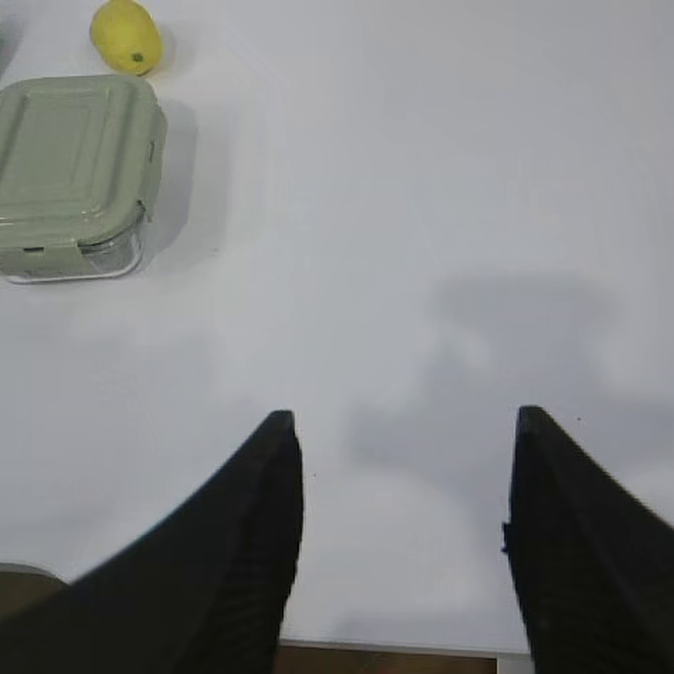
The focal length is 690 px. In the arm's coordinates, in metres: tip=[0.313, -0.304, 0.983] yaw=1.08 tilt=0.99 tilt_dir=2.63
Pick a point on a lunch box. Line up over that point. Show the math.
Lunch box: pixel (59, 174)
Spot straight below the gripper: (383, 635)
Error right in the image: about -0.173 m
Error up in the image: about 0.223 m
Image right, in the arm's axes = (cos(yaw), sin(yaw)) = (cos(1.08), sin(1.08)) = (0.471, 0.882)
Image up, in the arm's axes = (-sin(yaw), cos(yaw)) = (-0.882, 0.471)
Move = error right * image right + error up * image up = -0.173 * (0.471, 0.882) + 0.223 * (-0.882, 0.471) = (-0.278, -0.048) m
New position = tip + move = (0.313, -0.304) + (-0.278, -0.048) = (0.035, -0.352) m
Length of the move = sqrt((-0.278)^2 + (-0.048)^2) = 0.282 m
Already lined up (within 0.02 m)? 0.282 >= 0.02, so no
